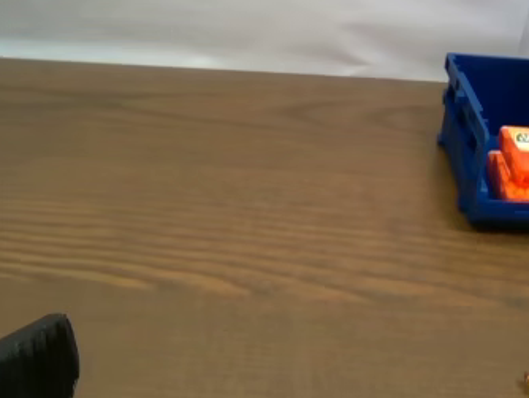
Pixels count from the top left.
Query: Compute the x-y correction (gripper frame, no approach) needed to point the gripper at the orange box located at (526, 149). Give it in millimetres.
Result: Shift 157mm to the right and 95mm down.
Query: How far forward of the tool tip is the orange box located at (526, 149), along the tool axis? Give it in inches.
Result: Around 12in to go.
